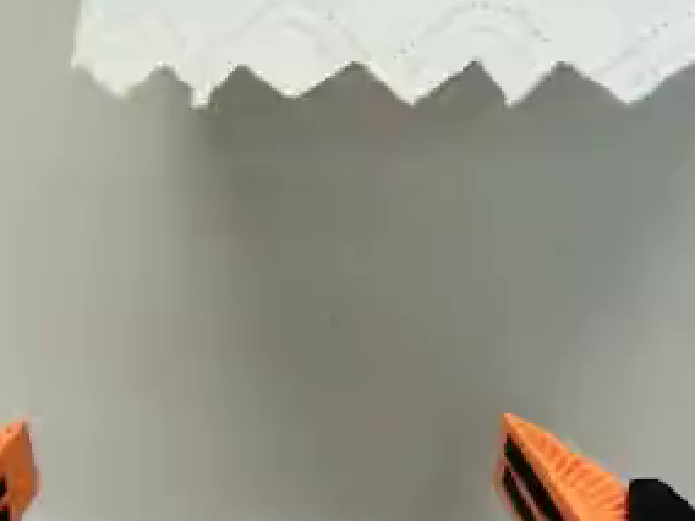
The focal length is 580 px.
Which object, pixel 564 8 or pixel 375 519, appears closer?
pixel 564 8

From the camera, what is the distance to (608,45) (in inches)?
5.13

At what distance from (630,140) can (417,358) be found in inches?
6.34

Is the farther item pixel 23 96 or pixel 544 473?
pixel 23 96

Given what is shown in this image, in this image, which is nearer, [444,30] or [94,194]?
[444,30]

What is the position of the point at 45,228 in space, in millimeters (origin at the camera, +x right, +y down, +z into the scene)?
(-197, -21, 360)

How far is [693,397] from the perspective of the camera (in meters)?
0.362

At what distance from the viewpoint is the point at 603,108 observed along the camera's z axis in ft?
1.052

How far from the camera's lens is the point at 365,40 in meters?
0.133

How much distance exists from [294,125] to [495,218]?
122 millimetres

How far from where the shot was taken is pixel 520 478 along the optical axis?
0.170 m

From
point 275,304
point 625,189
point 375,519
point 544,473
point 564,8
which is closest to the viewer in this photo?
point 564,8

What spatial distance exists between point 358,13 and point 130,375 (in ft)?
1.063

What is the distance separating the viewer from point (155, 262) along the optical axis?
362 mm

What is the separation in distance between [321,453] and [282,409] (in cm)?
4.2

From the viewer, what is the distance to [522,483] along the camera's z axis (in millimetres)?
168

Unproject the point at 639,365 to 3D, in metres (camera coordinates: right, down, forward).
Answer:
(0.164, 0.061, 0.358)

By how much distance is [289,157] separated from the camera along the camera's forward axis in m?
0.337

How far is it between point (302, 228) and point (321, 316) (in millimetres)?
57

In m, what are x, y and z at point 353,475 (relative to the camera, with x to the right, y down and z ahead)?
(0.003, 0.147, 0.396)

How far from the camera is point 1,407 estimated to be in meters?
0.404

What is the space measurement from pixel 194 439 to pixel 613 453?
26.9 centimetres

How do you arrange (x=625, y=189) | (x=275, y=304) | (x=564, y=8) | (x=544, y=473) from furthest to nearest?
1. (x=275, y=304)
2. (x=625, y=189)
3. (x=544, y=473)
4. (x=564, y=8)
